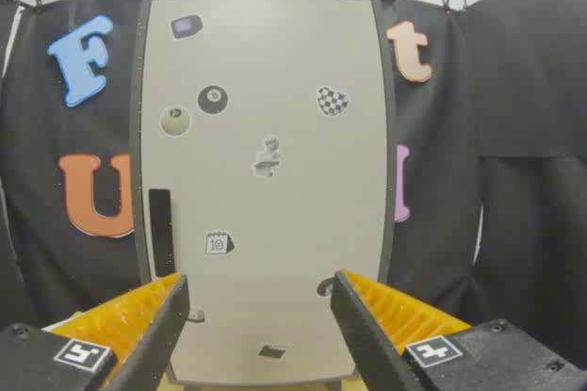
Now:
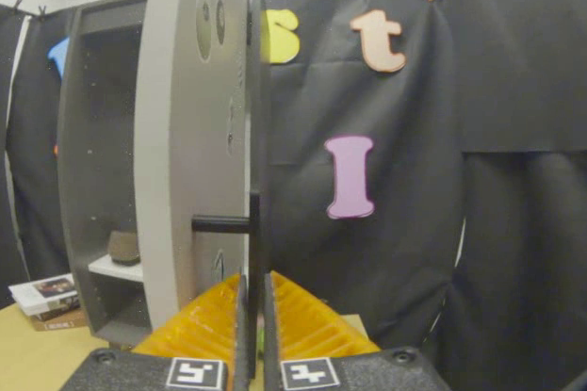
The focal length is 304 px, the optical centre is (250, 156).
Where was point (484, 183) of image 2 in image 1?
[500, 183]
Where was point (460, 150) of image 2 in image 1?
[477, 154]
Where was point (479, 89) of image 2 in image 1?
[496, 101]
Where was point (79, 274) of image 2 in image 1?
hidden
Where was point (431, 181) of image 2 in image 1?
[453, 182]
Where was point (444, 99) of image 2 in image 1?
[463, 108]
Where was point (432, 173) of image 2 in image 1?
[454, 175]
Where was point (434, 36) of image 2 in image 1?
[453, 48]
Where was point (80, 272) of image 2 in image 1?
hidden
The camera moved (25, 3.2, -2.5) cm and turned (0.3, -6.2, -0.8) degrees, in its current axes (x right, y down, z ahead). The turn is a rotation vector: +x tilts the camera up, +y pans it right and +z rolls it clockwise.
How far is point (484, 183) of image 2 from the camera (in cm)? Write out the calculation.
Match in image 1: (500, 183)
Lens distortion: too large to triangulate
Estimated depth ≈ 72.3 cm
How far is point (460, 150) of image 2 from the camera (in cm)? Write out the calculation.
Match in image 1: (477, 154)
Lens distortion: too large to triangulate
Estimated depth ≈ 84.9 cm
